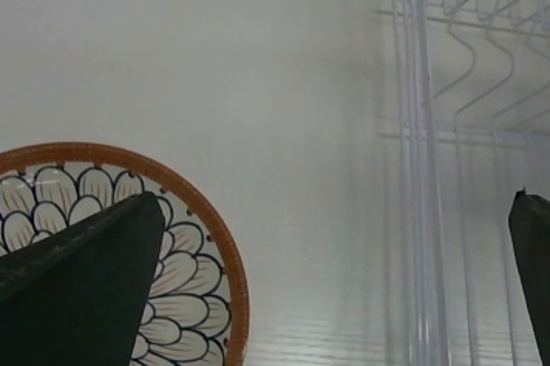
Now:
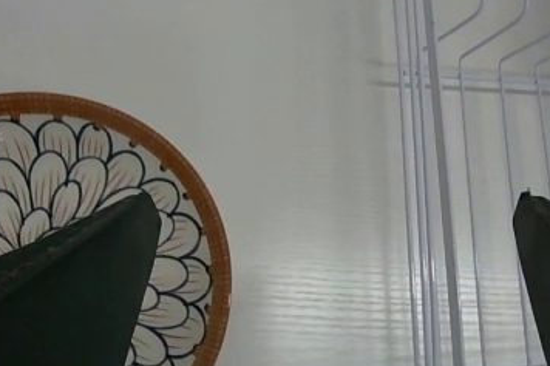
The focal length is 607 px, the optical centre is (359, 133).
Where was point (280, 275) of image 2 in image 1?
[291, 314]
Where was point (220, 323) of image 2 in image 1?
[237, 355]
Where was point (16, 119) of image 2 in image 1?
[61, 166]
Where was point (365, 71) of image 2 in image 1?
[371, 128]
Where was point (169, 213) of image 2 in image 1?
[193, 255]
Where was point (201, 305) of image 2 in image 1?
[220, 339]
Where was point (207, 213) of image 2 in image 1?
[228, 254]
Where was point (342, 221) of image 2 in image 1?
[348, 265]
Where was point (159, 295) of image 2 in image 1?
[182, 330]
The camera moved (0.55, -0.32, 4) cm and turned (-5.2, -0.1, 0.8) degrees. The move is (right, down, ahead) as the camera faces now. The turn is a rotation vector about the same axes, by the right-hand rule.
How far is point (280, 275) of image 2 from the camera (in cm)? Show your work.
In image 1: (291, 314)
Lens distortion: small
Without the rotation = (291, 314) rotated by (5.2, 0.1, -0.8) degrees = (296, 256)
Shift in y = 256 − 275 = -19 px
Pixels from centre = 256 − 133 = 123 px
Depth = (focal length × move down − pixels from centre × move ahead) ÷ shift = (607 × (-0.32) − 123 × 4) ÷ (-19) = (-194.24 − 492) ÷ (-19) = -686.24 ÷ (-19) = 36.1 cm
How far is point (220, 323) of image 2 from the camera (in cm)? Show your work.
In image 1: (237, 355)
Lens distortion: small
Without the rotation = (237, 355) rotated by (5.2, 0.1, -0.8) degrees = (244, 296)
Shift in y = 296 − 323 = -27 px
Pixels from centre = 296 − 133 = 163 px
Depth = (focal length × move down − pixels from centre × move ahead) ÷ shift = (607 × (-0.32) − 163 × 4) ÷ (-27) = (-194.24 − 652) ÷ (-27) = -846.24 ÷ (-27) = 31.3 cm
